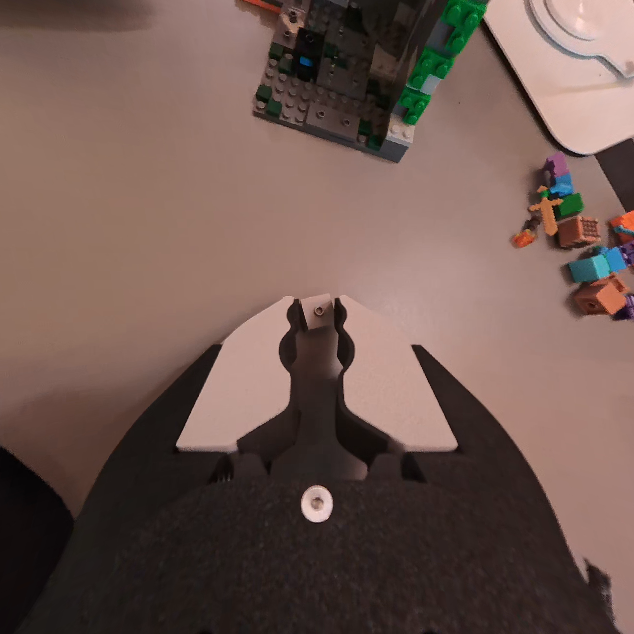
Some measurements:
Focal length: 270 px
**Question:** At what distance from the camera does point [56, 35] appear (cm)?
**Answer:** 14.8cm

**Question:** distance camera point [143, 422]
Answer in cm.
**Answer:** 6.8cm

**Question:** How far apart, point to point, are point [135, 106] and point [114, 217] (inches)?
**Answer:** 2.7in

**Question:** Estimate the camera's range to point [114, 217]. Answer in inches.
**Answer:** 5.5in

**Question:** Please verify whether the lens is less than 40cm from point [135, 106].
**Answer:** yep

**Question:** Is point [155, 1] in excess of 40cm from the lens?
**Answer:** nope

